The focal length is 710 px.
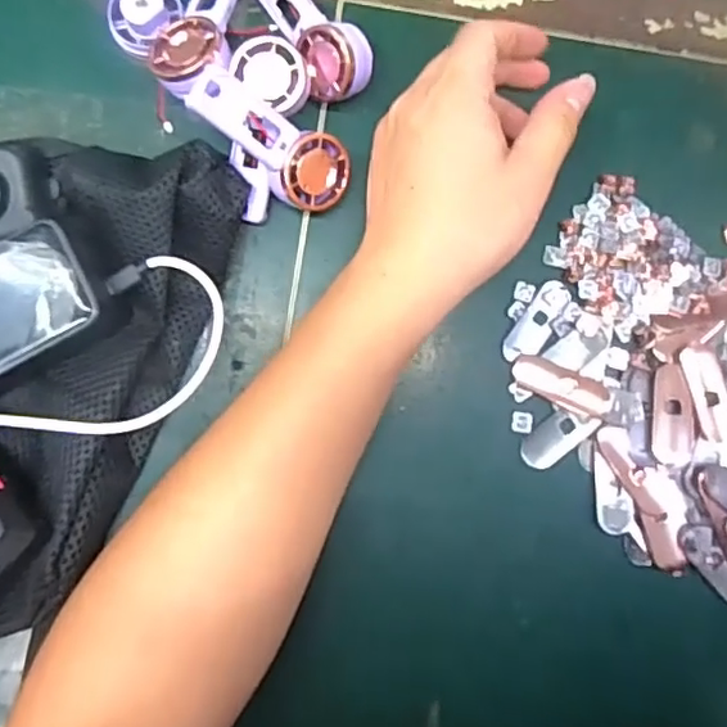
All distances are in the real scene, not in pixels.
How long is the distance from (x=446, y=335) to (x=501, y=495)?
8.6cm

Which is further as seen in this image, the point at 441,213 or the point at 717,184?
the point at 717,184

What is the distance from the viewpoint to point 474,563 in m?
0.39

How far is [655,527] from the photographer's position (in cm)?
39.4

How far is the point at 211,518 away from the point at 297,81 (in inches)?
8.31

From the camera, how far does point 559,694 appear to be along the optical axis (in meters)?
0.39

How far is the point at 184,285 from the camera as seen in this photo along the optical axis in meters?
0.36

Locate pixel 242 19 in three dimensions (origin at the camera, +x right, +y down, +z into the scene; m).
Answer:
(-0.068, -0.194, 0.375)

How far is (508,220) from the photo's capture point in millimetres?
319

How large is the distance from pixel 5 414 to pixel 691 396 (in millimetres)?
343

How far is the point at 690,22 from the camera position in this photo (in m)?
0.40

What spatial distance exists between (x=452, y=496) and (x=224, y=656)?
0.14 metres

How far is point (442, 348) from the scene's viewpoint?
1.281ft

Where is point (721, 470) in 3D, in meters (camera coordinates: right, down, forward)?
(0.182, 0.052, 0.388)

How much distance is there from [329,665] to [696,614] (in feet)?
0.62

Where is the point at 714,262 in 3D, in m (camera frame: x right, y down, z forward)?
(0.192, -0.057, 0.397)

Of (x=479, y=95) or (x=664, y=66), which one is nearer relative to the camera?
(x=479, y=95)

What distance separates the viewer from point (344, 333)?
313mm

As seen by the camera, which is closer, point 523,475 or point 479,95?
point 479,95

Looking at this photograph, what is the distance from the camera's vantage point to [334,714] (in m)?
0.39

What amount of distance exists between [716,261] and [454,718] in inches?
10.75
